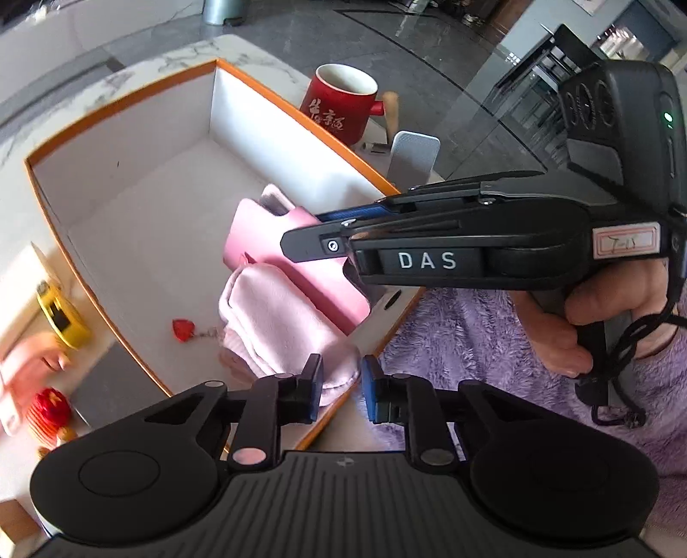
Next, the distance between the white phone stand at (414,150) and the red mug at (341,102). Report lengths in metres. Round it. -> 0.10 metres.
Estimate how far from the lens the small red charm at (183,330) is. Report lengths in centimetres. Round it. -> 23 centimetres.
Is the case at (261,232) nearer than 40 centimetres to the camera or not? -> Yes.
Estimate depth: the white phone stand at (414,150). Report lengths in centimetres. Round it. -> 33 centimetres.
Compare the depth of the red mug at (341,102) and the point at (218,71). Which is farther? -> The red mug at (341,102).
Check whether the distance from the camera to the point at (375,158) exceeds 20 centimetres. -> Yes.
